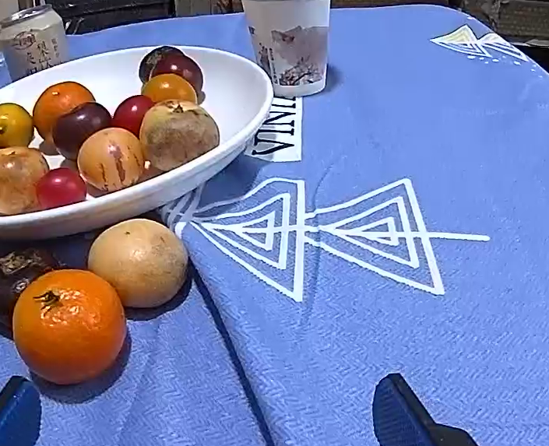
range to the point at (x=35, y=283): 16.5 centimetres
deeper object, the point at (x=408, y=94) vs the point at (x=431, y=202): the point at (x=408, y=94)
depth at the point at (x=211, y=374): 17.2 centimetres
